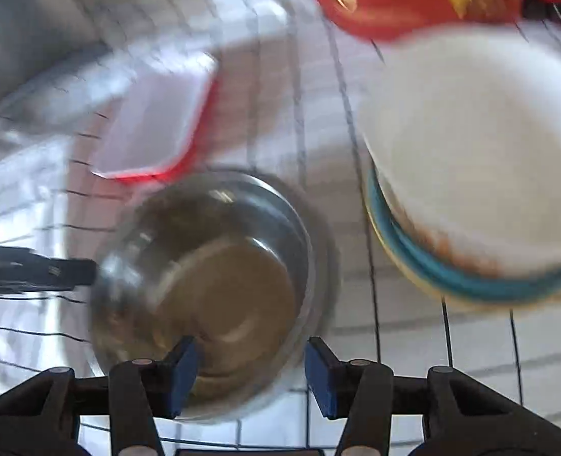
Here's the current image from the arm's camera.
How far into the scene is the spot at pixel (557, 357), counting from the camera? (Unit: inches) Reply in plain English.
Roughly 7.3 inches.
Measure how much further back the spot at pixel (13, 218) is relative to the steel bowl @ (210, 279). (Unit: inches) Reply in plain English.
Roughly 4.4 inches.
